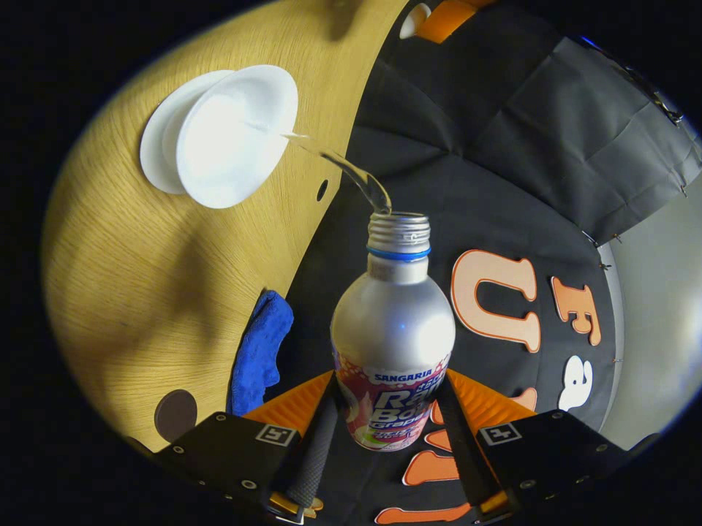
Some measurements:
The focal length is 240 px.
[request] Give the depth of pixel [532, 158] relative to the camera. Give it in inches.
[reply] 21.1
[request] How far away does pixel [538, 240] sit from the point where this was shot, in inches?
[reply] 23.4
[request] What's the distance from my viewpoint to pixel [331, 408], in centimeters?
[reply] 10.4
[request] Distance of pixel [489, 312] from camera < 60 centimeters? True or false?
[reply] true
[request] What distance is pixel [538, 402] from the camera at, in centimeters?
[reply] 32.4
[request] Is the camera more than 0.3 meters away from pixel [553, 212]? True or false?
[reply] true
